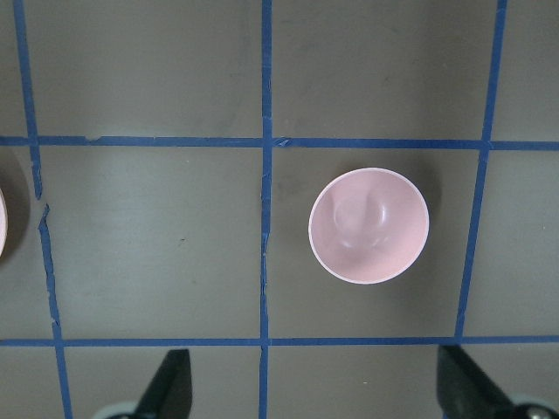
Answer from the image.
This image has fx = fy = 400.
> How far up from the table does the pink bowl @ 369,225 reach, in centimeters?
5.1 centimetres
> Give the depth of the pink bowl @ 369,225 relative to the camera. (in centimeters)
45.8 centimetres
